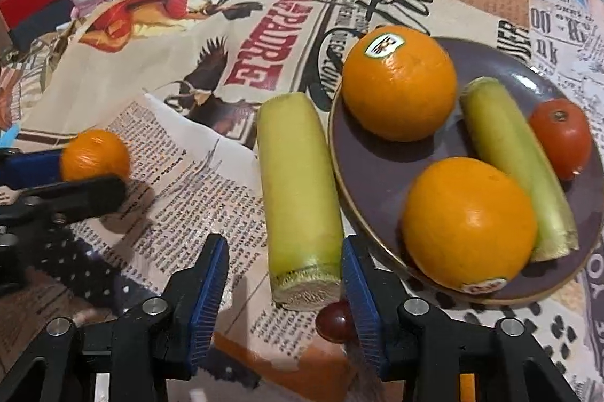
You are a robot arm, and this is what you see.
* **farther item, the brown plate at x=377, y=179 vs the pale cob at x=300, y=195:** brown plate
* **the brown plate at x=377, y=179 distance from the pale cob at x=300, y=195 (cm):** 5.0
* **the pale cob at x=300, y=195 span across (cm):** 3.4
